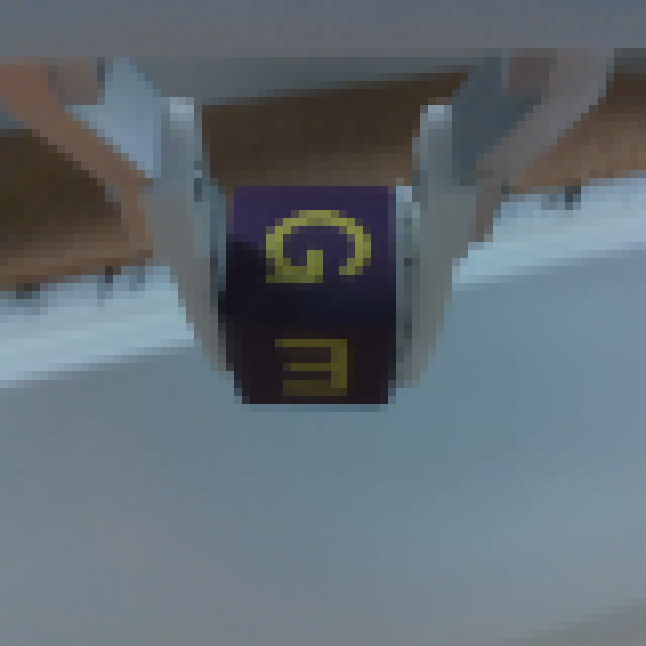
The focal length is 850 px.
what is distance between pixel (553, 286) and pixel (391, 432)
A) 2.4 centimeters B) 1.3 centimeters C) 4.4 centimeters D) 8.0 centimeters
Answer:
D
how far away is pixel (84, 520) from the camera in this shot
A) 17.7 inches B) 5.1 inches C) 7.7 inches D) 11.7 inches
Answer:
D
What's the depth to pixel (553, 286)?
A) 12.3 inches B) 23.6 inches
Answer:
A
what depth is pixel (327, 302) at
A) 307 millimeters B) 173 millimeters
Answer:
B
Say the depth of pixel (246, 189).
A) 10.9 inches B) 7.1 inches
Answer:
B
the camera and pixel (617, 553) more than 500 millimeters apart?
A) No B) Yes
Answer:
A
